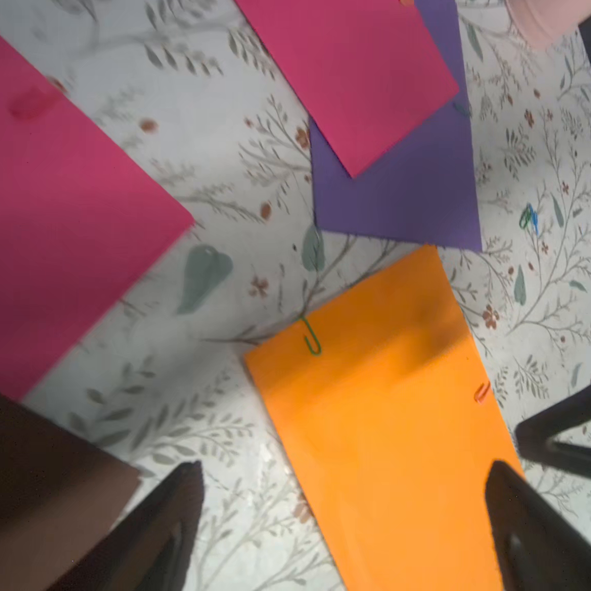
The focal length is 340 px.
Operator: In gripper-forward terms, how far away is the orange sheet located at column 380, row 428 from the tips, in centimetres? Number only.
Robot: 7.8
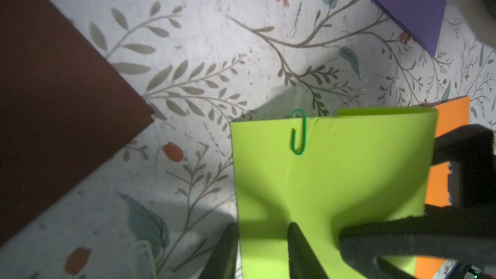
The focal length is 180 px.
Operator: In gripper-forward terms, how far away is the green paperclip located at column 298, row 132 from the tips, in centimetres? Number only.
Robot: 2.2
